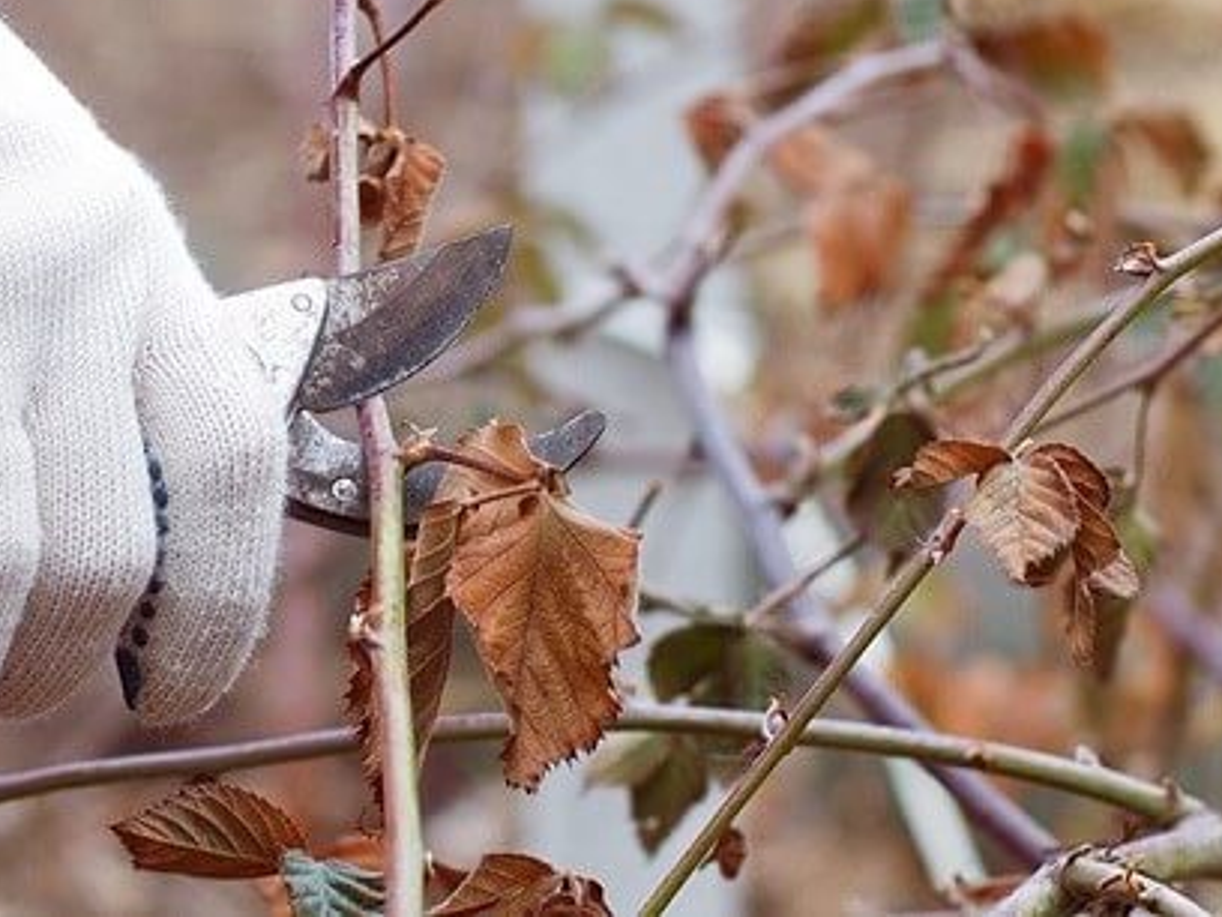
In the real world, the longest dimension of the withered leaf at 543,606 is about 0.06 metres.
The withered leaf at 543,606 lies at roughly 0.78 metres from the camera.
The pruning shears at 324,471 is at a depth of 0.84 metres.
